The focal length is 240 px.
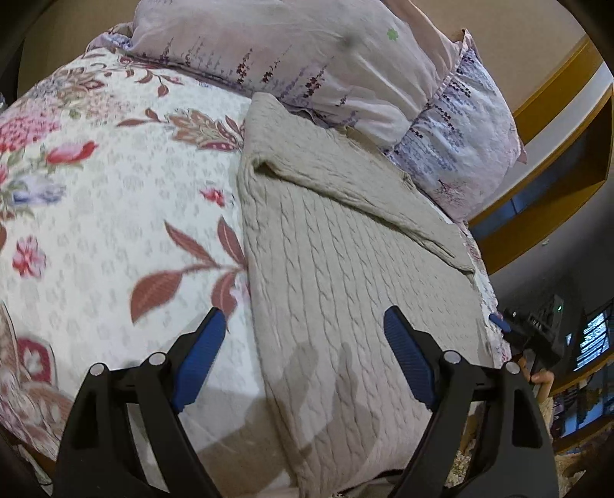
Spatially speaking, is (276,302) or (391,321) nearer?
(391,321)

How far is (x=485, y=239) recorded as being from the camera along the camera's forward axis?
157.5cm

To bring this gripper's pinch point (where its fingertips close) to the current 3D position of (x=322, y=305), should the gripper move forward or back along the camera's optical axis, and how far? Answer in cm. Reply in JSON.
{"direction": "forward", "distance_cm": 2.9}

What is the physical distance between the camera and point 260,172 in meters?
0.191

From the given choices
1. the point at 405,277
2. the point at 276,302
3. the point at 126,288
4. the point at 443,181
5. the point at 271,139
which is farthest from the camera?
the point at 443,181

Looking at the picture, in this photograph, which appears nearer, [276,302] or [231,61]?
[276,302]

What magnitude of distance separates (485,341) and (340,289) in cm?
38.3

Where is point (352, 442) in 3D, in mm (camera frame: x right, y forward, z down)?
(30, 112, 123)

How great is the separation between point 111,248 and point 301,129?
0.906ft

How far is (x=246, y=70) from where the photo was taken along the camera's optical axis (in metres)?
0.250

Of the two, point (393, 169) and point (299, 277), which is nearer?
point (299, 277)

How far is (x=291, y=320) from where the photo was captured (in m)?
0.140

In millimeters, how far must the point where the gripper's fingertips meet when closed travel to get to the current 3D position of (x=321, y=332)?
26

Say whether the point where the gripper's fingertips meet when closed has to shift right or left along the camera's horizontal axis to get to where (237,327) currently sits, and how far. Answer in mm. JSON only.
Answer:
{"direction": "left", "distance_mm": 38}

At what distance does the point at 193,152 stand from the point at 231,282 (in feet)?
0.391

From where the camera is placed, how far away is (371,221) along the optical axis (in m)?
0.267

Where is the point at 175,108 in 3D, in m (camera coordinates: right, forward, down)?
(-0.136, 0.188, -0.150)

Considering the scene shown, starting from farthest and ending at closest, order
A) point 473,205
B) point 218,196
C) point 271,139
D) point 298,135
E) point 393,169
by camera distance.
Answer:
1. point 473,205
2. point 393,169
3. point 298,135
4. point 271,139
5. point 218,196

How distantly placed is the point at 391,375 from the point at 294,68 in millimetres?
374

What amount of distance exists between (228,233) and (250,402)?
10.8cm

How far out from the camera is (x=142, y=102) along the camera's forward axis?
0.164 metres

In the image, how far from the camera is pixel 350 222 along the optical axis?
9.36 inches

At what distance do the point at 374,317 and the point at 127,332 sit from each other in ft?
0.574

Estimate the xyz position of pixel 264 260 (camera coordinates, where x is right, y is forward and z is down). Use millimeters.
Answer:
(-27, 152, 6)

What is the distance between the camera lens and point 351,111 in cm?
33.2

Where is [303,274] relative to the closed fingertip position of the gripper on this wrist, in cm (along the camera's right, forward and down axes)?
(-0.1, 3.3, -1.8)

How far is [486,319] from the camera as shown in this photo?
1.416ft
